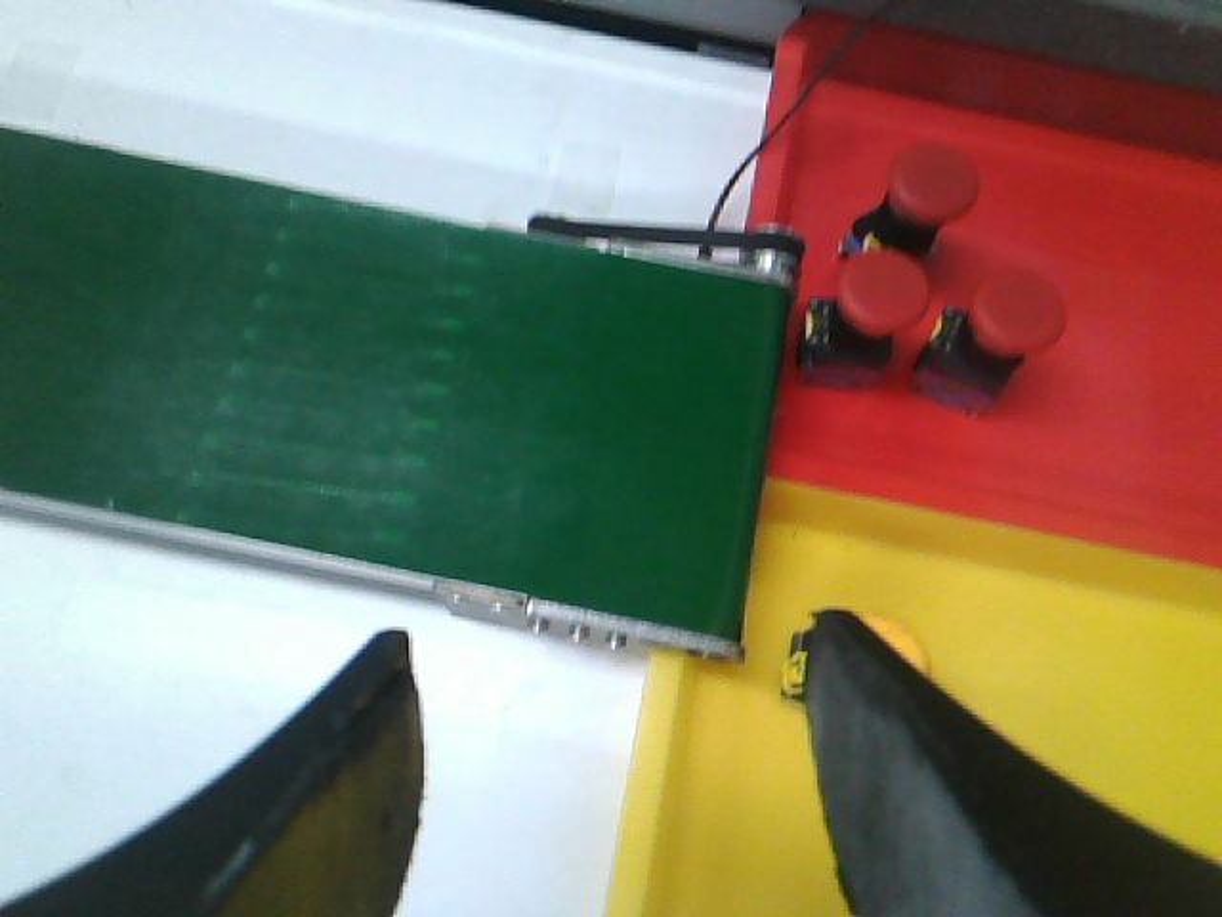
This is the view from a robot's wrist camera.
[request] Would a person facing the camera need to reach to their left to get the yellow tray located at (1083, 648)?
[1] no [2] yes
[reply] 2
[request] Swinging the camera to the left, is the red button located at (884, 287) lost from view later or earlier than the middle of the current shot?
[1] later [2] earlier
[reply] 2
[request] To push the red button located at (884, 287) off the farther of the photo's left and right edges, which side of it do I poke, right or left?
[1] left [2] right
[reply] 2
